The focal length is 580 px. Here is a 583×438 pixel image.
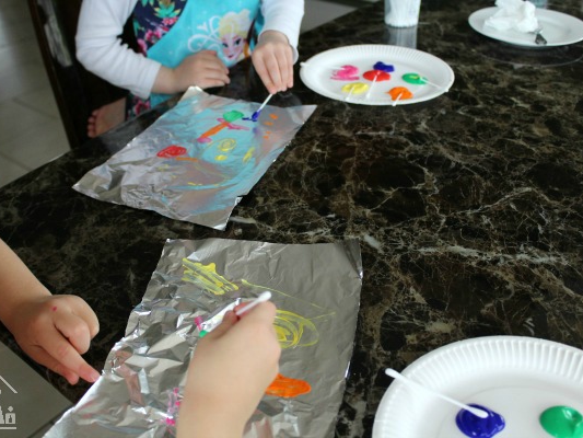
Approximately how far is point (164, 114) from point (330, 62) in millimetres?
339

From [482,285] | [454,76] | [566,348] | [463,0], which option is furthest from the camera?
[463,0]

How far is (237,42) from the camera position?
4.13 ft

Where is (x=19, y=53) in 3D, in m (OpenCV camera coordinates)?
(-1.44, -0.88, 3.03)

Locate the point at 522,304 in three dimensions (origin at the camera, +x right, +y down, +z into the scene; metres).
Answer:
(0.24, 0.09, 0.59)

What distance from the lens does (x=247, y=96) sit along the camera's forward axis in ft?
3.22

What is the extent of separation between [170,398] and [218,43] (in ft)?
2.91

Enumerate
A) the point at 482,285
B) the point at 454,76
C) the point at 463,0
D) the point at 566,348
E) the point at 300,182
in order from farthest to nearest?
1. the point at 463,0
2. the point at 454,76
3. the point at 300,182
4. the point at 482,285
5. the point at 566,348

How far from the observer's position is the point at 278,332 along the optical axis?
563 millimetres

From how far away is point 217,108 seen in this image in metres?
0.94

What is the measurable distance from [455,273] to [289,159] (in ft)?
0.99

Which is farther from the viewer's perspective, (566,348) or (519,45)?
(519,45)

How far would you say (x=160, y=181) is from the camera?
0.78 meters

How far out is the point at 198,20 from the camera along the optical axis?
1168 mm

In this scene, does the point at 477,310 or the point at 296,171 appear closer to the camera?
the point at 477,310

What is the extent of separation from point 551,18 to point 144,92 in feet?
2.79

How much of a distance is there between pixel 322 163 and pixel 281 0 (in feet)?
1.78

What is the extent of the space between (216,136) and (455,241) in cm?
39

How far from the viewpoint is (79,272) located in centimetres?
65

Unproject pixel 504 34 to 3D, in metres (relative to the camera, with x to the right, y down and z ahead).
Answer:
(0.42, -0.36, 1.15)

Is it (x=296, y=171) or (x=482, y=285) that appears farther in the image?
(x=296, y=171)

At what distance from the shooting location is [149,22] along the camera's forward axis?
117 centimetres

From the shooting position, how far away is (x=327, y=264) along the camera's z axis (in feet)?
2.10
